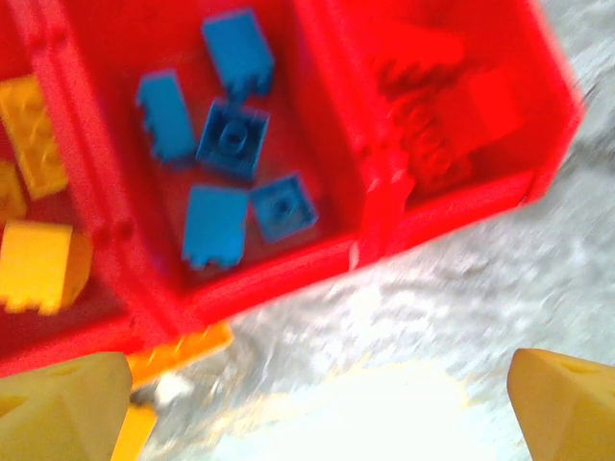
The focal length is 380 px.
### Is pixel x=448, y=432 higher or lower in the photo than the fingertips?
lower

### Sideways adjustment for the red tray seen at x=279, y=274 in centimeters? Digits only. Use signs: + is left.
+2.0

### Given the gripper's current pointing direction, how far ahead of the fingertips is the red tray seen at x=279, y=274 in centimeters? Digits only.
10.1

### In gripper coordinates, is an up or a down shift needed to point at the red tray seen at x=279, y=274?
down

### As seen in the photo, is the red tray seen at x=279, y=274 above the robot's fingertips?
yes

